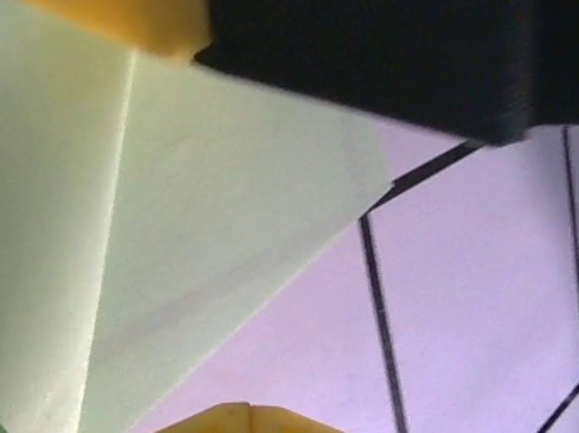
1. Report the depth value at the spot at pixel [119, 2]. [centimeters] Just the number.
7.1
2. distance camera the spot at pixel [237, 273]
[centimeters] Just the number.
12.4
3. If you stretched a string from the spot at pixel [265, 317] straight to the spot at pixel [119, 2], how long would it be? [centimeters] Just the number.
7.5
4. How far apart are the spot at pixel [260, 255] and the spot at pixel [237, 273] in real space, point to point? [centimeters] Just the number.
0.7
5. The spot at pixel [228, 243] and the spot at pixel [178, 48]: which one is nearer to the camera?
spot at pixel [178, 48]
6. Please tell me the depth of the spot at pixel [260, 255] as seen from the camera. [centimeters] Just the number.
12.8
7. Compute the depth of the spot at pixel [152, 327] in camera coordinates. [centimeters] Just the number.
11.2
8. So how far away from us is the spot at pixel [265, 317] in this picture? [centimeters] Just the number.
13.0
